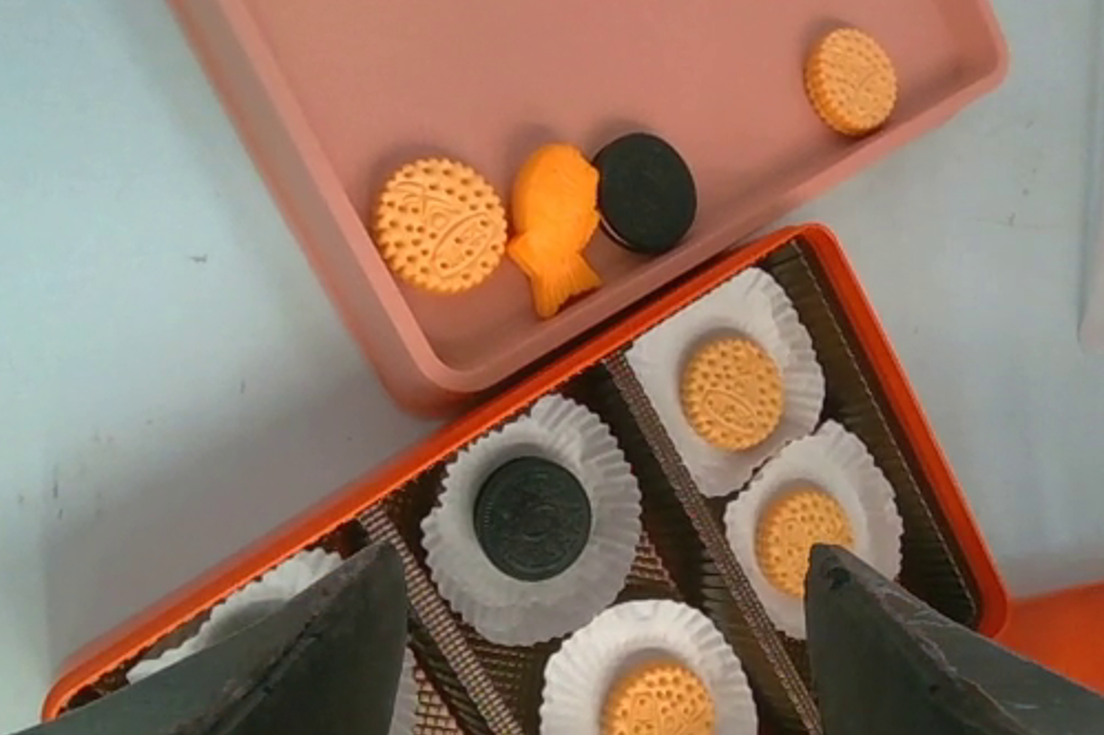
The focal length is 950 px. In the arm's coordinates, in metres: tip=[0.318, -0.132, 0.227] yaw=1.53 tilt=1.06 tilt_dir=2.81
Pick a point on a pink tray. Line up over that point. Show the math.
Pink tray: pixel (467, 38)
Going straight down, the gripper lands at: (333, 559)
Offset right in the image ≈ 0.040 m
Offset up in the image ≈ 0.196 m
Image right, in the arm's axes = (cos(yaw), sin(yaw)) = (cos(1.53), sin(1.53)) = (0.041, 0.999)
Image up, in the arm's axes = (-sin(yaw), cos(yaw)) = (-0.999, 0.041)
Move = offset right * image right + offset up * image up = 0.040 * (0.041, 0.999) + 0.196 * (-0.999, 0.041) = (-0.194, 0.048) m
New position = tip + move = (0.318, -0.132) + (-0.194, 0.048) = (0.124, -0.084) m
Length of the move = sqrt((-0.194)^2 + 0.048^2) = 0.200 m
Lined up before the move (within 0.02 m)? 0.200 >= 0.02, so no
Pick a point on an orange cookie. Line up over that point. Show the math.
Orange cookie: pixel (441, 209)
Going straight down, the gripper lands at: (333, 559)
Offset right in the image ≈ 0.027 m
Offset up in the image ≈ 0.123 m
Image right, in the arm's axes = (cos(yaw), sin(yaw)) = (cos(1.53), sin(1.53)) = (0.041, 0.999)
Image up, in the arm's axes = (-sin(yaw), cos(yaw)) = (-0.999, 0.041)
Move = offset right * image right + offset up * image up = 0.027 * (0.041, 0.999) + 0.123 * (-0.999, 0.041) = (-0.122, 0.032) m
New position = tip + move = (0.318, -0.132) + (-0.122, 0.032) = (0.196, -0.100) m
Length of the move = sqrt((-0.122)^2 + 0.032^2) = 0.126 m
Lined up before the move (within 0.02 m)? 0.126 >= 0.02, so no
